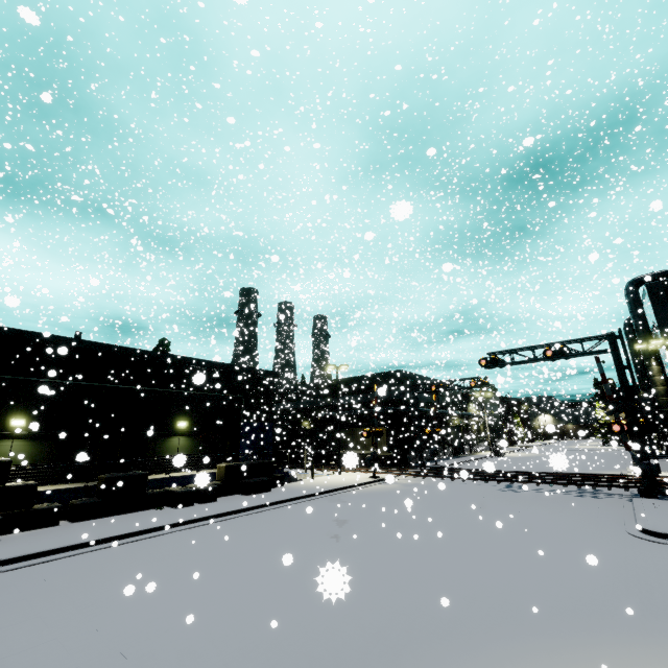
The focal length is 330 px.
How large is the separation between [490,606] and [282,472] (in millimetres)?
19846

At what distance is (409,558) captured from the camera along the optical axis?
407 inches

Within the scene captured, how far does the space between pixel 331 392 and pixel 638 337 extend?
1304 inches

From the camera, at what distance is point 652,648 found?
588 cm

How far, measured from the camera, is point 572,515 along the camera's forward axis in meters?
15.2

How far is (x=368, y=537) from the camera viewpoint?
1264cm

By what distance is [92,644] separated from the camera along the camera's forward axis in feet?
20.9

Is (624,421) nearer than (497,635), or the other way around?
(497,635)

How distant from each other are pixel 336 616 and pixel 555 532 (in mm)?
10048

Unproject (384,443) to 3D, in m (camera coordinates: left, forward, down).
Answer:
(-5.33, 35.16, 11.48)

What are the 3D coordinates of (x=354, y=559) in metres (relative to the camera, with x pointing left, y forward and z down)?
(-0.63, 10.38, 7.02)

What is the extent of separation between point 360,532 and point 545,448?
73422 mm

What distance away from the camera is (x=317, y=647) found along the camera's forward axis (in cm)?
611

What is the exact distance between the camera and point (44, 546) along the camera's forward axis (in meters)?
11.5

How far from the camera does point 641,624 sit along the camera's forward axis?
6609 millimetres

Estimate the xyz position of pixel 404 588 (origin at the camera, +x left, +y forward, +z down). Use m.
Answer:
(-1.77, 8.39, 6.38)

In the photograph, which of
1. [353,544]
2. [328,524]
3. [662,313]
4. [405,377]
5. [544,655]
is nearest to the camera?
[544,655]

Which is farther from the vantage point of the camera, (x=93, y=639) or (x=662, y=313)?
(x=662, y=313)

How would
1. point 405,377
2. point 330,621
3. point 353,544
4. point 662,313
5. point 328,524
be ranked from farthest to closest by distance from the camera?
point 405,377
point 662,313
point 328,524
point 353,544
point 330,621

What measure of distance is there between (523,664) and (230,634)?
5.33 meters

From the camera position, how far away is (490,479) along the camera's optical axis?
80.5ft

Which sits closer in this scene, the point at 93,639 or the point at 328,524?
the point at 93,639

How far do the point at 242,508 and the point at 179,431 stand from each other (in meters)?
7.69
